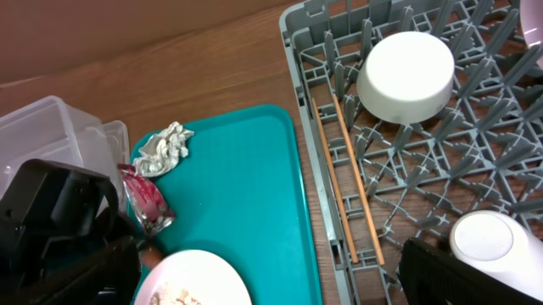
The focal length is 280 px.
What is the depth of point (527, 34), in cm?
37.0
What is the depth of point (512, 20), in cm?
33.8
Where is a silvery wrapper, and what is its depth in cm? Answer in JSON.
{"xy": [165, 148], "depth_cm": 46.3}
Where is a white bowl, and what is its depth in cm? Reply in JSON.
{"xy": [405, 76], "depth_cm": 32.6}
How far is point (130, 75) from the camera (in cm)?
59.6
